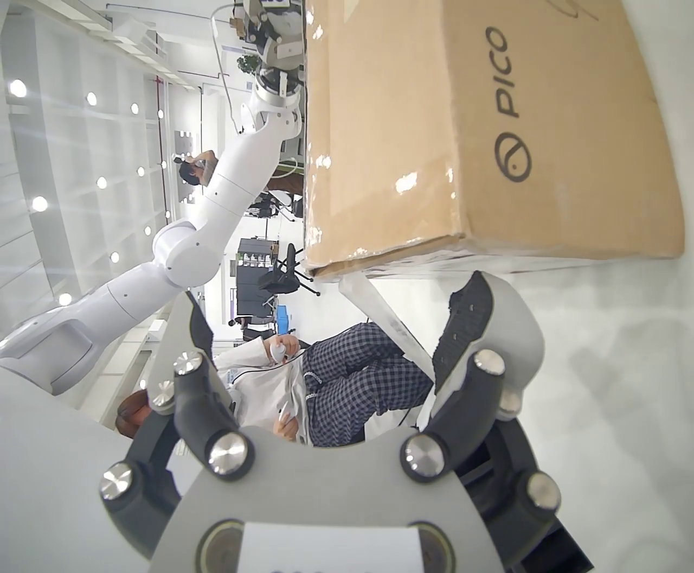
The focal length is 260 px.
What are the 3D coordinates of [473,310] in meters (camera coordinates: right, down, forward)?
(0.049, 0.011, 0.088)

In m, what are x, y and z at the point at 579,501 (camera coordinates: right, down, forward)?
(0.184, 0.164, 0.164)

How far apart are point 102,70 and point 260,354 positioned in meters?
6.200

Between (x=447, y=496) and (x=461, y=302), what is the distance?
0.064 m

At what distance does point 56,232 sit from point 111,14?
381.6cm

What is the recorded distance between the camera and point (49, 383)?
0.374m

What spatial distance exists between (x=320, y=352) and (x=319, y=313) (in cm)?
215.5

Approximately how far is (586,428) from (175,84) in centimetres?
785.7

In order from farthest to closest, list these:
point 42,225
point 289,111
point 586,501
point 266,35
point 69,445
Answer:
point 42,225
point 289,111
point 266,35
point 69,445
point 586,501

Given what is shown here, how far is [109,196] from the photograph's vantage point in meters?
4.678

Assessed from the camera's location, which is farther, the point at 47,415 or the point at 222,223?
the point at 222,223

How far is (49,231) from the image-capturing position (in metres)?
3.654

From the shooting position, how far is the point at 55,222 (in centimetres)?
372.8

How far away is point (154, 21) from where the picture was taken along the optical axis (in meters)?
4.076

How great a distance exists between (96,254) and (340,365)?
18.245 feet

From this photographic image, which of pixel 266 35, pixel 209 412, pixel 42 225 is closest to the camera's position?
pixel 209 412

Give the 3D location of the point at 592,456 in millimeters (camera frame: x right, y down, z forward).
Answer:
(185, 125, 160)

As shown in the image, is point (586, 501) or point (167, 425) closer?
point (167, 425)

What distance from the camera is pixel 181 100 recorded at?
18.377ft

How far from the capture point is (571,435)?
0.175 metres

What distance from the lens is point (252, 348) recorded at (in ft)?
3.789

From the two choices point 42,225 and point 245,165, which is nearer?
point 245,165

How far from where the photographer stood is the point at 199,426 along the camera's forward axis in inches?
2.58
